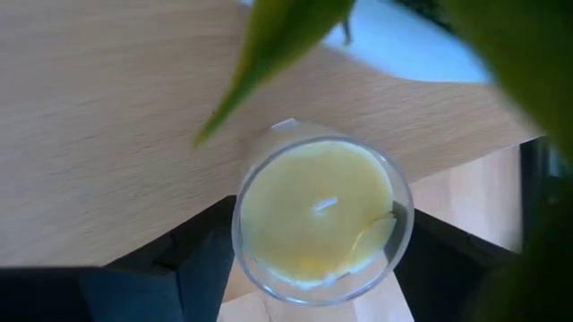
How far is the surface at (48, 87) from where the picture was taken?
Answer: 95 millimetres
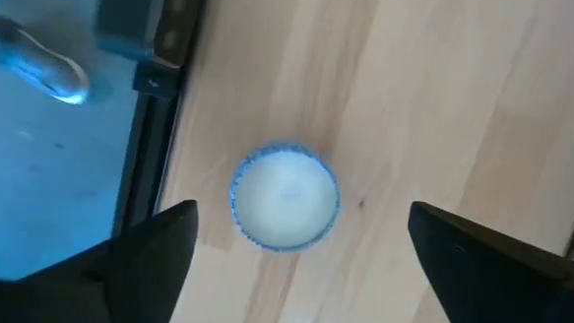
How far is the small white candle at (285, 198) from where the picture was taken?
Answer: 176 millimetres
